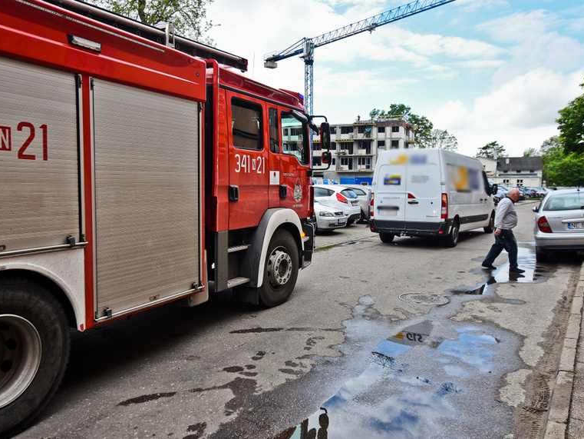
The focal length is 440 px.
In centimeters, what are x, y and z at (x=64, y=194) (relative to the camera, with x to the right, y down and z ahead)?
(-161, -18, 305)

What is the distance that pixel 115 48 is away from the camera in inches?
135

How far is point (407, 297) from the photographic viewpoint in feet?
21.7

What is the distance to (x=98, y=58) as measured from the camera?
3.28 metres

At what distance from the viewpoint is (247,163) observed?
5.18 metres

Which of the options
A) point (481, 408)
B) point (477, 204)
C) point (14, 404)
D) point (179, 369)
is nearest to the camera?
point (14, 404)

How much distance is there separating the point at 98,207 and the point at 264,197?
252 centimetres

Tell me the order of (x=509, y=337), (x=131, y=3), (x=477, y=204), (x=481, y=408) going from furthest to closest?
(x=131, y=3)
(x=477, y=204)
(x=509, y=337)
(x=481, y=408)

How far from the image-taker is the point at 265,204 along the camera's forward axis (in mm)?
5576

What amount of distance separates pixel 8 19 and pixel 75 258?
1.61 meters

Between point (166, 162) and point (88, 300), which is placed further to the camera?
point (166, 162)

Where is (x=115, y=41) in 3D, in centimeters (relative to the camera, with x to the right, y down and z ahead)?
(-140, -141, 342)

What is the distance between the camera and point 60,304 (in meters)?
3.13

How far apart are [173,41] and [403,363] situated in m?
3.85

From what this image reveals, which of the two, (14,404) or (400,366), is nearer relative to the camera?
(14,404)

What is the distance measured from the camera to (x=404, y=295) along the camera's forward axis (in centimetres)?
670

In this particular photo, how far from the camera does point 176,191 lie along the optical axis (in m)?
4.08

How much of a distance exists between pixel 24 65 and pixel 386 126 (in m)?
80.2

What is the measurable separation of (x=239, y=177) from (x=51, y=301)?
2524 millimetres

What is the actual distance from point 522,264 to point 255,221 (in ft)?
22.6

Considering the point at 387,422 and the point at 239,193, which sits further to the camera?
the point at 239,193

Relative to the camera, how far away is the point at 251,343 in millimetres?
4581

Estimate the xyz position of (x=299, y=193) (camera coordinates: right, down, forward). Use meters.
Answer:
(0.11, -0.38, 6.41)
